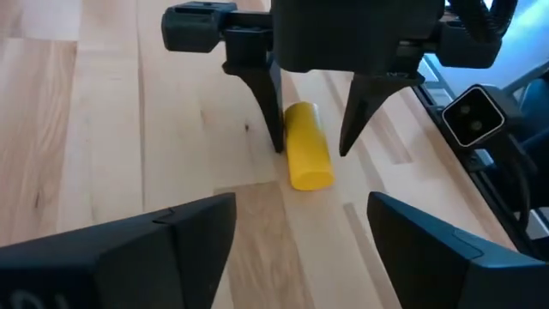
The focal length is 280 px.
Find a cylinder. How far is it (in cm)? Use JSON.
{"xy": [307, 159], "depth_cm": 19.1}
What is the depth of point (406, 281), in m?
0.08
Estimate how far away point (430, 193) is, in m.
0.24
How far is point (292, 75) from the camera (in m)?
0.28
